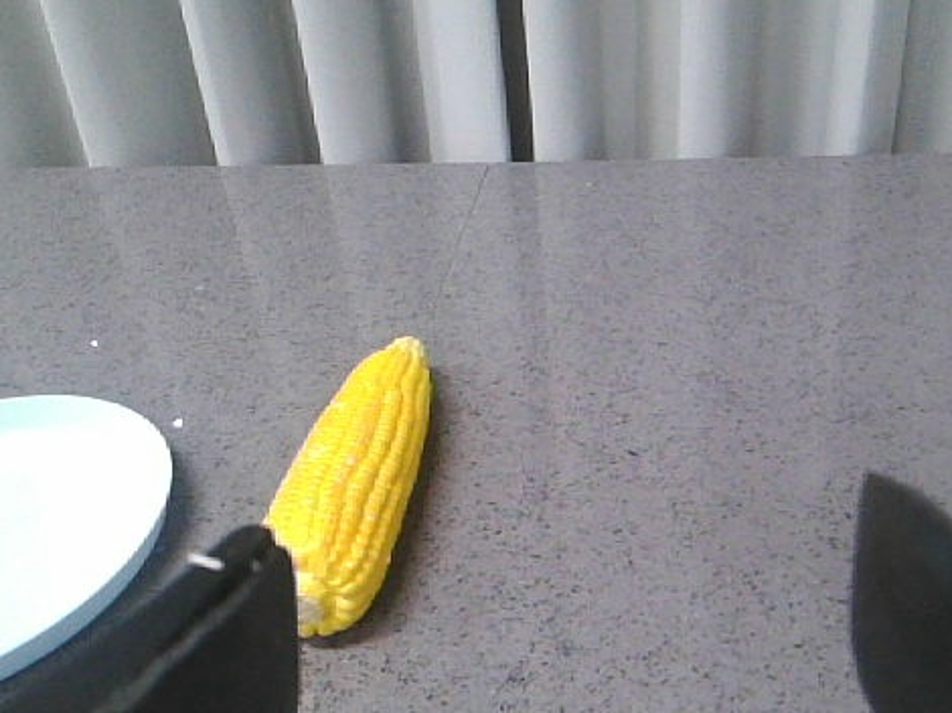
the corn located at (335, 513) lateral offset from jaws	Left by 3.5 inches.
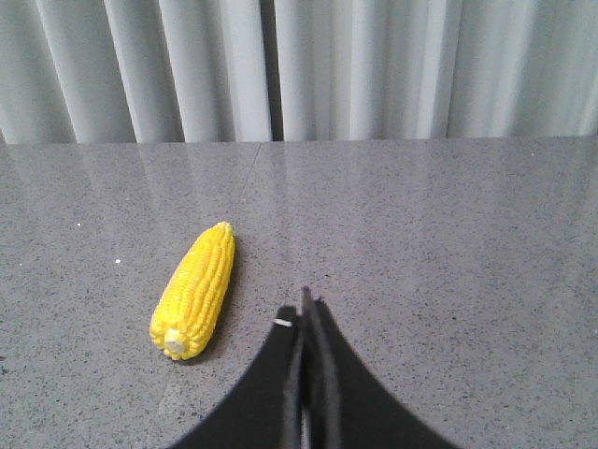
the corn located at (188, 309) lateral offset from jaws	Left by 3.6 inches.
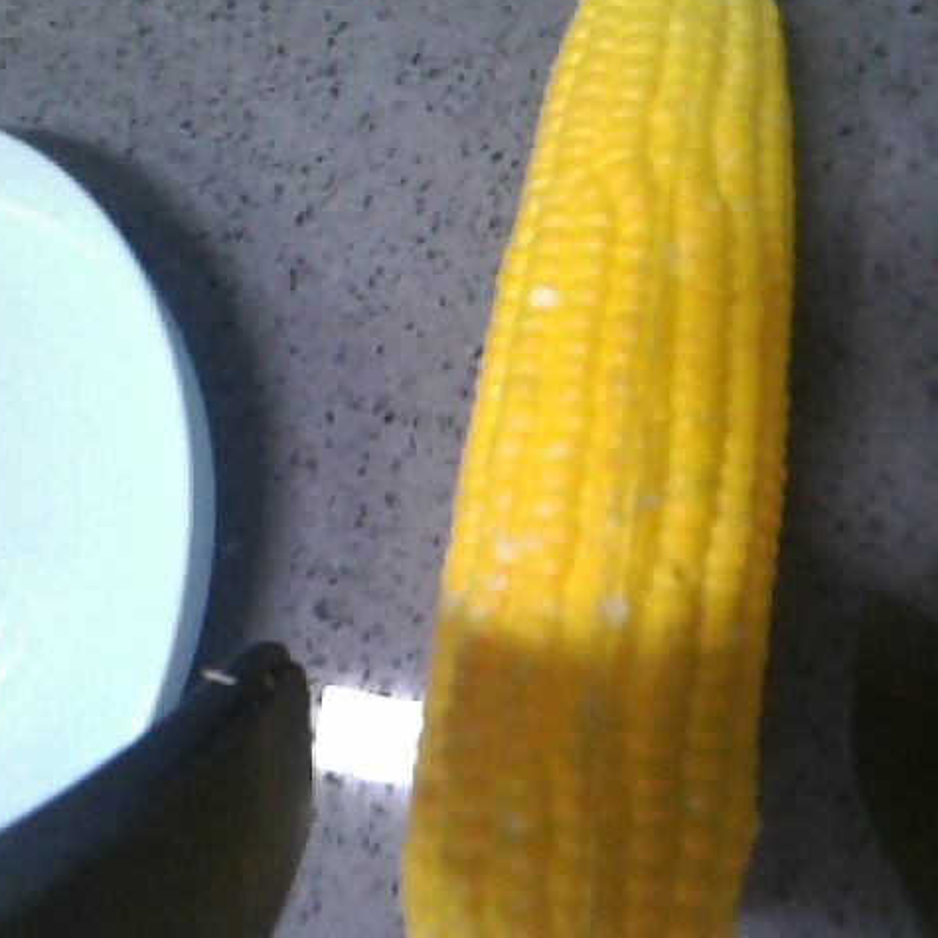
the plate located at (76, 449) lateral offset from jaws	Left by 4.2 inches.
